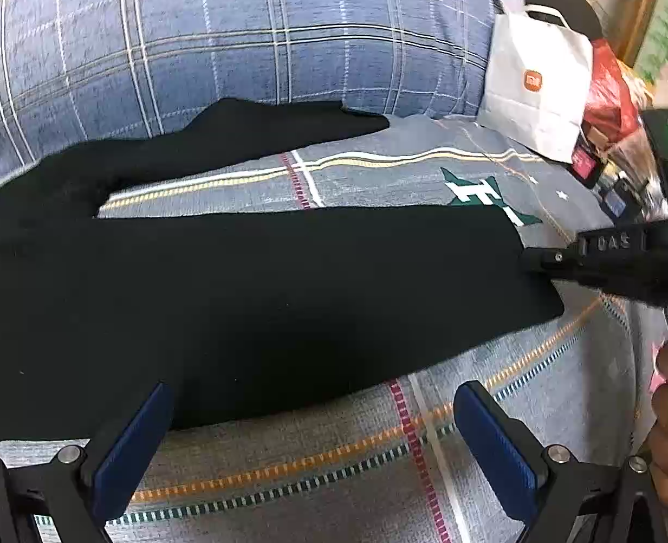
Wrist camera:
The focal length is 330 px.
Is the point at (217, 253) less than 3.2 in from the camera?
No.
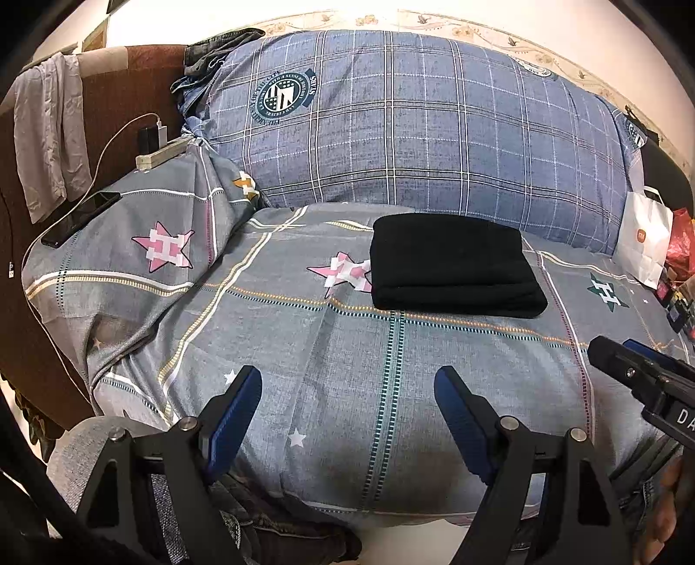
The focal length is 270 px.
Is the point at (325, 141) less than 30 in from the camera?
Yes.
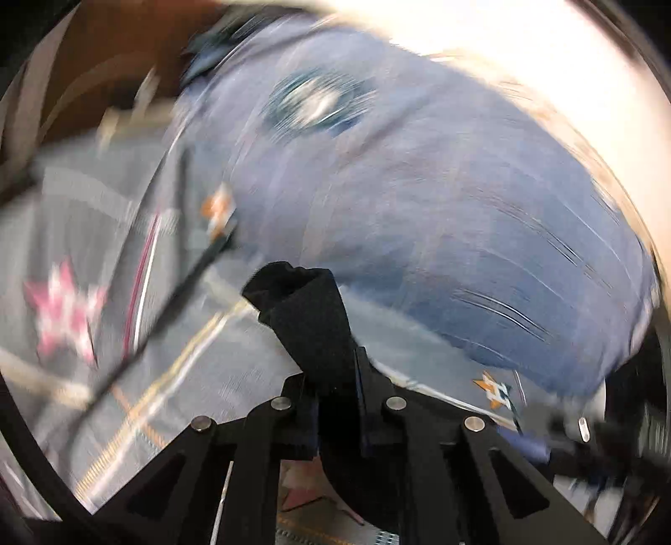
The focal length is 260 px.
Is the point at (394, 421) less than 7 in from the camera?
Yes.
